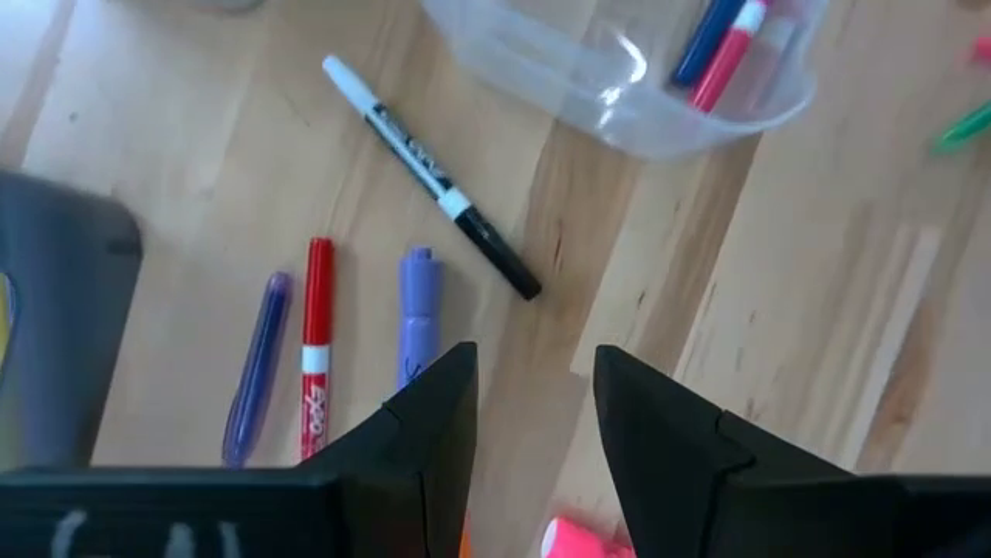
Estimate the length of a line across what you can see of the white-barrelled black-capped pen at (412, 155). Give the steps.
Actual size ~ 13.7 cm
Edge pixels: (325, 56), (535, 295)
Size in pixels = sqrt((535 - 325)**2 + (295 - 56)**2) = 318 px
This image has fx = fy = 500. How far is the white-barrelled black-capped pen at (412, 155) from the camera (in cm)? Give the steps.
Distance from the camera = focal length * actual size / size in pixels = 500 * 13.7 / 318 = 21.5 cm
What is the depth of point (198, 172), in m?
0.225
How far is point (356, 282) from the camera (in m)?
0.223
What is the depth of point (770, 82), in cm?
21.6
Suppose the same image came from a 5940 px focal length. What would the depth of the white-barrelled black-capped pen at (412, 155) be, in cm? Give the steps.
Distance from the camera = focal length * actual size / size in pixels = 5940 * 13.7 / 318 = 255.9 cm
